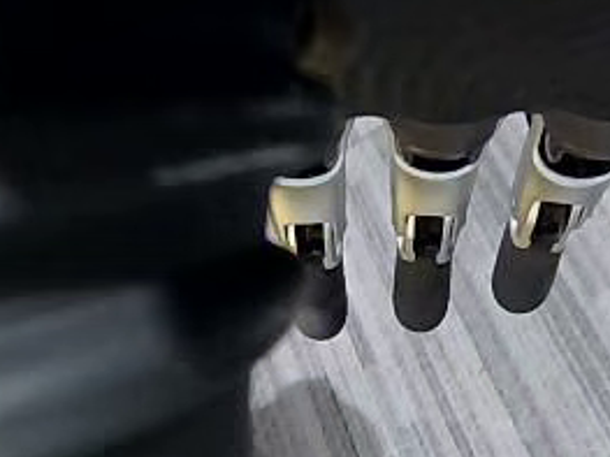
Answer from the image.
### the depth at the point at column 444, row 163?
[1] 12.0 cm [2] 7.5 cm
[1] 12.0 cm

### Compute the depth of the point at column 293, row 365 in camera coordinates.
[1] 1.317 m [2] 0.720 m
[2] 0.720 m

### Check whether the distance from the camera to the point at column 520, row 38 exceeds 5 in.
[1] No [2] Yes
[1] No

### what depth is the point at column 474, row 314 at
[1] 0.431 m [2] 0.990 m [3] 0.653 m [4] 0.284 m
[3] 0.653 m

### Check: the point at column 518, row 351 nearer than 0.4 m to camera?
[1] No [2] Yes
[1] No

